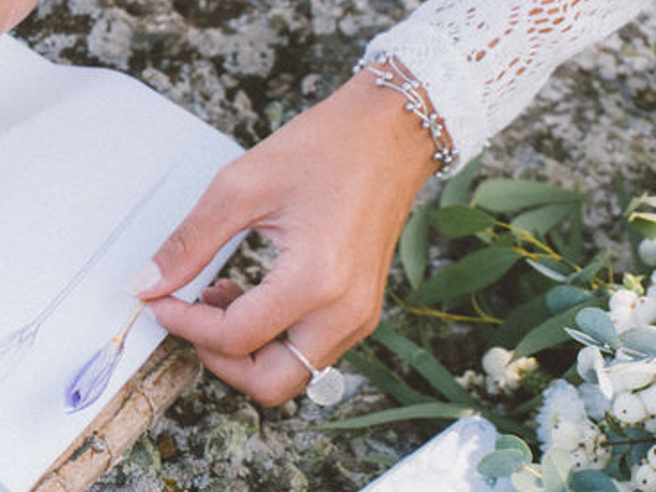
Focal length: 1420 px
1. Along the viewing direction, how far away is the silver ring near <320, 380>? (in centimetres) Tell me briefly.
The z-distance from the camera to the silver ring near <320, 380> is 52.2 centimetres.
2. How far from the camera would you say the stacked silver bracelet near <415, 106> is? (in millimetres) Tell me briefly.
In camera coordinates, the stacked silver bracelet near <415, 106> has a depth of 540 millimetres.
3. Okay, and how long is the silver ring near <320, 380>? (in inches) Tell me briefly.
The longest visible dimension of the silver ring near <320, 380> is 1.2 inches.
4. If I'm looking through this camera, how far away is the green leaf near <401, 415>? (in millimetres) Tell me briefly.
The green leaf near <401, 415> lies at roughly 546 millimetres from the camera.
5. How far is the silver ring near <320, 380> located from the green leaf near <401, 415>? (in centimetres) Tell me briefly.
From the silver ring near <320, 380> to the green leaf near <401, 415> it is 4.4 centimetres.
